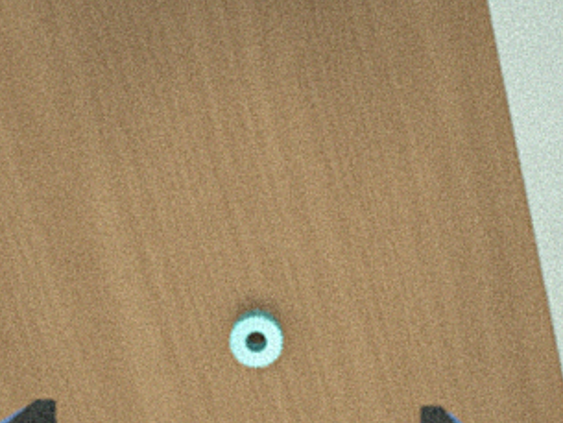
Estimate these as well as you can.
Q1. Estimate the real-world distance between the gear at <257, 350> and point <4, 189>. Answer in a sentence.
A1. Going straight from the gear at <257, 350> to point <4, 189> covers 0.164 m.

Q2. What distance is point <10, 220> from the camera at? Answer in a sentence.
A2. The picture puts point <10, 220> at a depth of 0.321 m.

Q3. Please compute the straight-line distance between point <10, 220> and point <82, 372>. Answer in a sentence.
A3. The Euclidean distance from point <10, 220> to point <82, 372> measures 0.094 m.

Q4. How far is it from point <379, 174> over to point <56, 207>? Answer in a sentence.
A4. Measured in 3D, the distance from point <379, 174> to point <56, 207> is 0.177 m.

Q5. Compute the depth of point <56, 207> in camera coordinates. Answer in a sentence.
A5. Looking through the camera, point <56, 207> is about 0.320 m away.

Q6. is point <4, 189> further away than 0.1 m from cam
(yes/no)
A6. yes

Q7. What's the camera's distance to the gear at <257, 350>? Answer in a sentence.
A7. The depth of the gear at <257, 350> is 0.314 m.

